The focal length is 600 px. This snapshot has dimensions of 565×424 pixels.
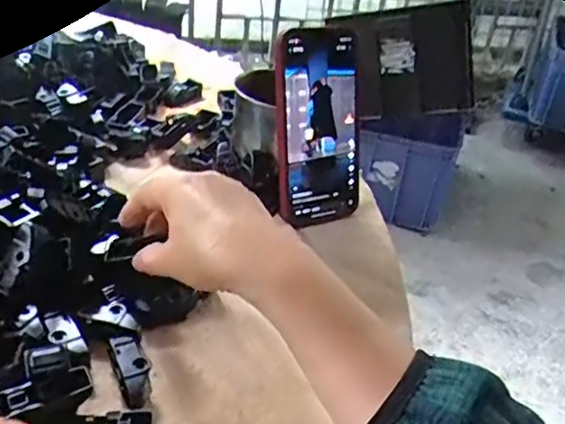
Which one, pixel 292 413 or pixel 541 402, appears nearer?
pixel 292 413

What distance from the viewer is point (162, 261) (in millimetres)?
357

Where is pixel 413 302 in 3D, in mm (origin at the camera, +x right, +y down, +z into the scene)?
(381, 262, 1739)

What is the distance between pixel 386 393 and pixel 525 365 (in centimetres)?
138.7

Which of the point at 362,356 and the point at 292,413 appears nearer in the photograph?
the point at 362,356

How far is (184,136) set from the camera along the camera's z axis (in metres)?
0.63

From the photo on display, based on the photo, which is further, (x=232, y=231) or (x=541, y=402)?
(x=541, y=402)

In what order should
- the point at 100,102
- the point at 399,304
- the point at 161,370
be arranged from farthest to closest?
the point at 100,102, the point at 399,304, the point at 161,370

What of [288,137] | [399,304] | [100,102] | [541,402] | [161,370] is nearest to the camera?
[161,370]

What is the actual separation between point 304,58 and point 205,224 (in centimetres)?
20.7

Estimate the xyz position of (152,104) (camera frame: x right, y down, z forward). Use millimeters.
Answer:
(-144, -119, 663)

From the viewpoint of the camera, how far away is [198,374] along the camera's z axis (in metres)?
0.37

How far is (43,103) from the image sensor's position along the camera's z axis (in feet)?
1.86

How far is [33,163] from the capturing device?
457 mm

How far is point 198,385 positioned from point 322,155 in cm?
22.9

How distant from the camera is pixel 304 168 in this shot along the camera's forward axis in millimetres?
503

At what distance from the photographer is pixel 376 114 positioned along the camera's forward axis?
73.55 inches

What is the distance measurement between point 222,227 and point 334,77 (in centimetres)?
21.4

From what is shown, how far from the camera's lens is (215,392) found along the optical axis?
361mm

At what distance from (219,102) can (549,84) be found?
7.728 feet

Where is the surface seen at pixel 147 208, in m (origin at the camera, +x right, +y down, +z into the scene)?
(-0.085, -0.002, 0.378)

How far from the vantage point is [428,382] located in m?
0.30

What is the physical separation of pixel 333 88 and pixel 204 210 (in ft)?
0.68
